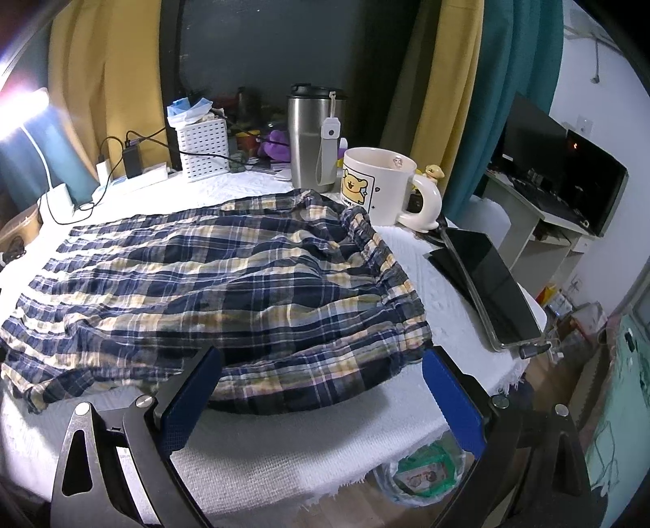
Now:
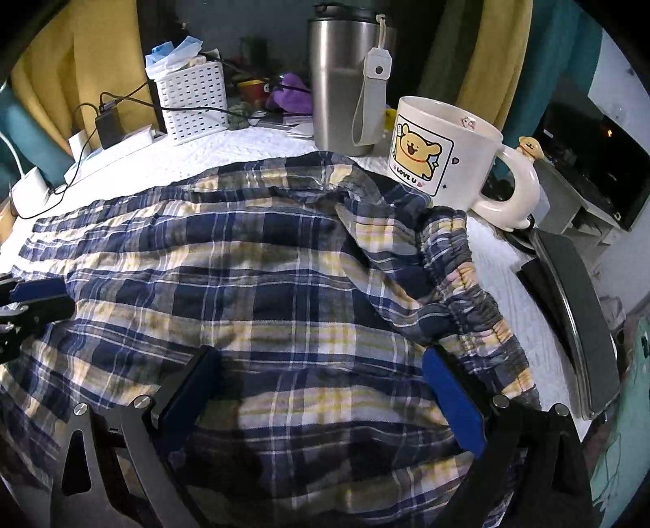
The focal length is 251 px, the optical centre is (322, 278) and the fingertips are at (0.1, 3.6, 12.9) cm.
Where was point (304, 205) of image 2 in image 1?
[281, 219]
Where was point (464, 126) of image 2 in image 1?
[393, 164]
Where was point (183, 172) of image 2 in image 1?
[199, 202]
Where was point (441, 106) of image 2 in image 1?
[376, 152]
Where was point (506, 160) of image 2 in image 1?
[416, 184]
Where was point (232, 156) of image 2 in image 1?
[234, 193]
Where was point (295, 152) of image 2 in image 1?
[278, 191]
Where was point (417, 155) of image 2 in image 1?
[353, 188]
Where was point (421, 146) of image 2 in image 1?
[355, 183]
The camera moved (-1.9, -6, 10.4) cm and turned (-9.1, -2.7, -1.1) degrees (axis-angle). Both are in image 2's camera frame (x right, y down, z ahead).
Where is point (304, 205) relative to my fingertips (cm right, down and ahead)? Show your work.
In image 1: (281, 219)
Lens distortion: too large to triangulate
Estimated depth ≈ 14.0 cm
Right of the camera = (x - centre x) * depth / focal length = (304 - 322) * 14.0 / 251 = -1.0 cm
Down from the camera = (y - centre y) * depth / focal length = (205 - 278) * 14.0 / 251 = -4.1 cm
From the fingertips = (right, down, depth) - fingertips = (-1.0, -4.1, 14.0) - (0.1, 3.6, 12.9) = (-1.1, -7.7, 1.1) cm
Would the fingertips close on that exact spot? no
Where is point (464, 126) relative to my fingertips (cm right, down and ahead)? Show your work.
In image 1: (393, 164)
Lens distortion: too large to triangulate
Estimated depth ≈ 19.0 cm
Right of the camera ≈ 14.5 cm
Down from the camera ≈ -15.5 cm
From the fingertips = (right, down, depth) - fingertips = (14.5, -15.5, 19.0) - (0.1, 3.6, 12.9) = (14.4, -19.1, 6.1) cm
Would the fingertips close on that exact spot? no
